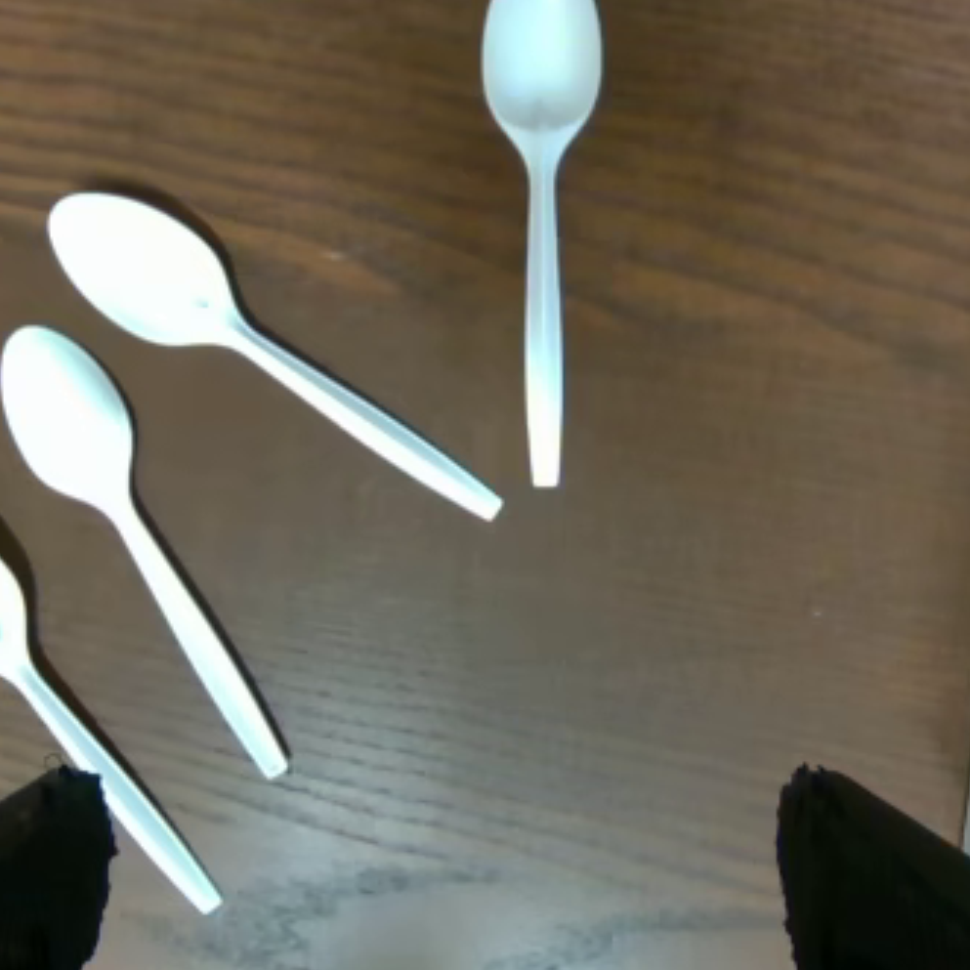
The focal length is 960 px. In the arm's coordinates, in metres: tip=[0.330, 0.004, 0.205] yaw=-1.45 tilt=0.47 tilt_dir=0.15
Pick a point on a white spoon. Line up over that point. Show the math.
White spoon: at (546, 19)
Going straight down, the gripper lands at: (441, 598)
Gap right in the image ≈ 0.032 m
Gap up in the image ≈ 0.181 m
Image right, in the arm's axes = (cos(yaw), sin(yaw)) = (cos(-1.45), sin(-1.45)) = (0.121, -0.993)
Image up, in the arm's axes = (-sin(yaw), cos(yaw)) = (0.993, 0.121)
Move = gap right × image right + gap up × image up = 0.032 × (0.121, -0.993) + 0.181 × (0.993, 0.121) = (0.184, -0.010) m
Target = tip + move = (0.330, 0.004) + (0.184, -0.010) = (0.514, -0.006) m
Distance to move = √(0.184² + (-0.010)²) = 0.184 m
Already lined up (within 0.02 m)? 0.184 ≥ 0.02, so no
